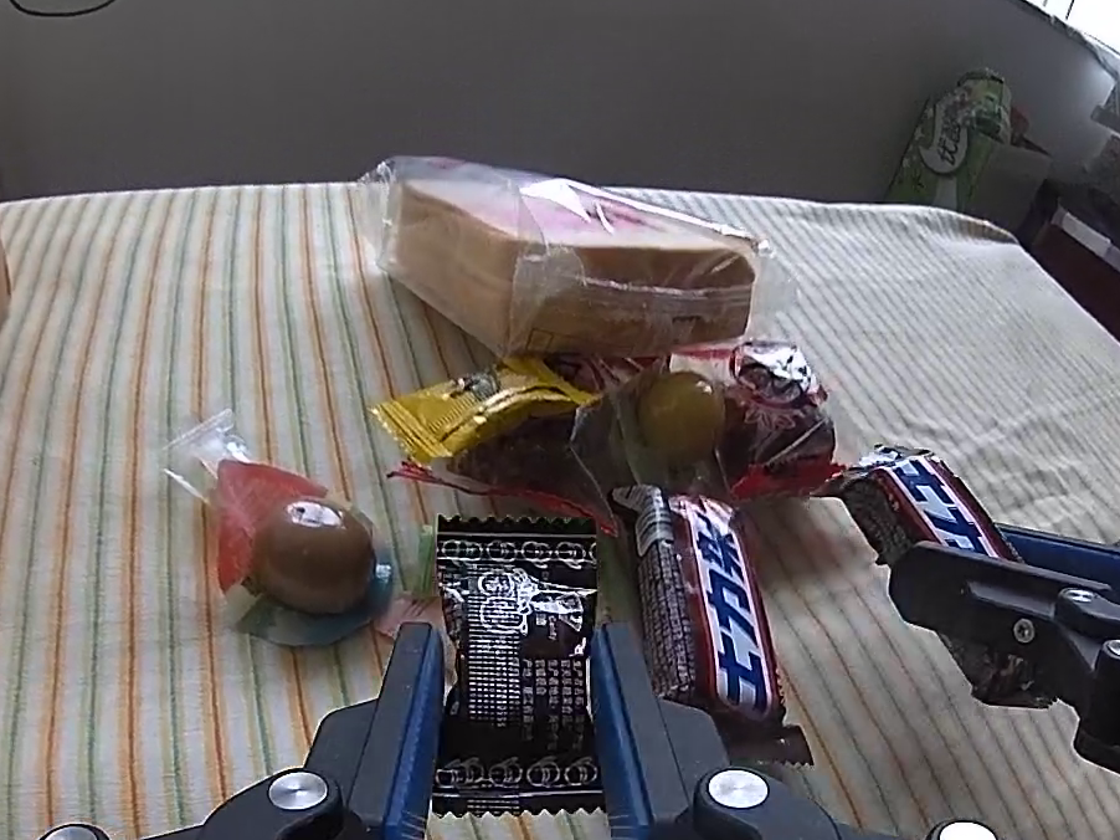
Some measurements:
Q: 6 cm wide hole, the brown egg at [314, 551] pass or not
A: yep
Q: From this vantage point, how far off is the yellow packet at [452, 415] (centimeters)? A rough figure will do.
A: roughly 17 cm
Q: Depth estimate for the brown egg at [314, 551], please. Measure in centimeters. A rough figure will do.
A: roughly 16 cm
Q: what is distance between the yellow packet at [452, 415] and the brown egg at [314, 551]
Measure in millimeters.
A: roughly 44 mm
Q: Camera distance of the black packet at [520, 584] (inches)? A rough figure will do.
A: roughly 5 in
